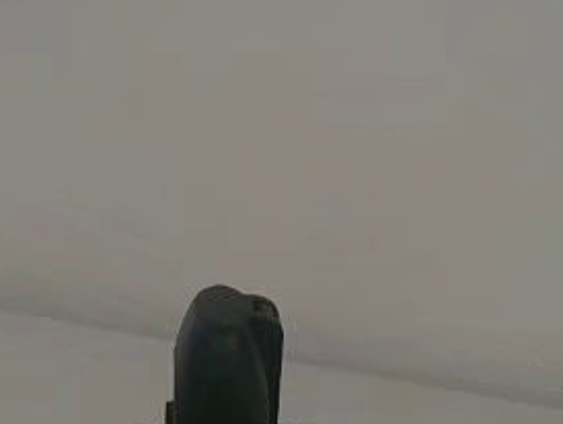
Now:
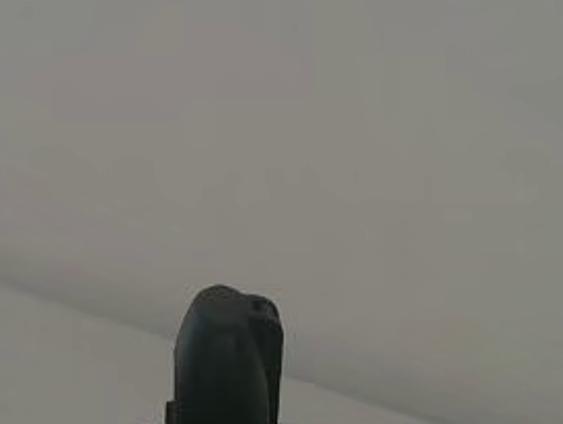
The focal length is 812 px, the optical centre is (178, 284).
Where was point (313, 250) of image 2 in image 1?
[65, 219]
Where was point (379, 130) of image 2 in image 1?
[104, 116]
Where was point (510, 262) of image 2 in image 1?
[214, 216]
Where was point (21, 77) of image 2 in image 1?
out of view
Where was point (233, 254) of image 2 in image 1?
out of view
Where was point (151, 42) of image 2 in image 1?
out of view
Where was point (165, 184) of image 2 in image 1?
out of view
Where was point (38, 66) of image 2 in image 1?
out of view
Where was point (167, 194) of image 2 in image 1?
out of view
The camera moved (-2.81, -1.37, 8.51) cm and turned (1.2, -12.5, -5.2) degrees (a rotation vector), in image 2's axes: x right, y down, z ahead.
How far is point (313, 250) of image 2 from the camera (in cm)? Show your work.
Match in image 1: (65, 219)
Lens distortion: small
Without the rotation = (65, 219) rotated by (-1.2, 12.5, 5.2) degrees = (248, 235)
Shift in x = 248 - 313 = -65 px
Pixels from centre = 248 - 178 = 70 px
Depth = (focal length * move right - pixels from centre * move ahead) / shift = (812 * (-2.81) - 70 * 8.51) / (-65) = (-2281.72 - 595.7) / (-65) = -2877.42 / (-65) = 44.3 cm
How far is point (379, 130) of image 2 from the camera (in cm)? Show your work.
Match in image 1: (104, 116)
Lens distortion: small
Without the rotation = (104, 116) rotated by (-1.2, 12.5, 5.2) degrees = (296, 135)
Shift in x = 296 - 379 = -83 px
Pixels from centre = 296 - 178 = 118 px
Depth = (focal length * move right - pixels from centre * move ahead) / shift = (812 * (-2.81) - 118 * 8.51) / (-83) = (-2281.72 - 1004.18) / (-83) = -3285.9 / (-83) = 39.6 cm
